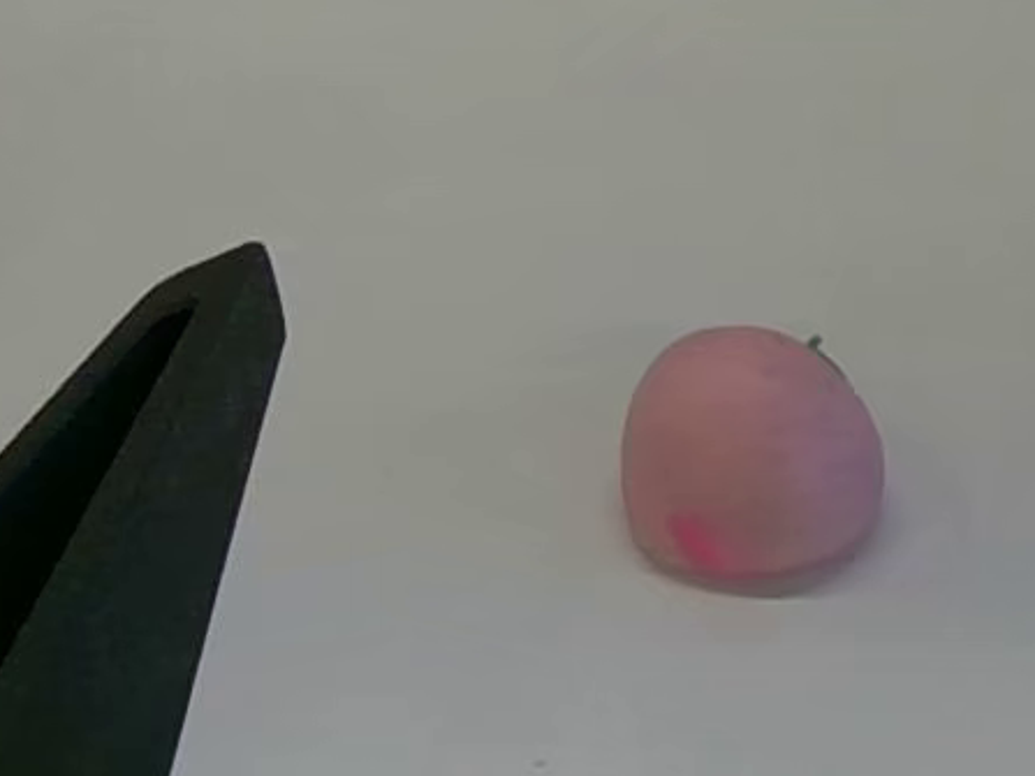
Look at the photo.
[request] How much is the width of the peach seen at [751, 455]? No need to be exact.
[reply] 61 mm or so.
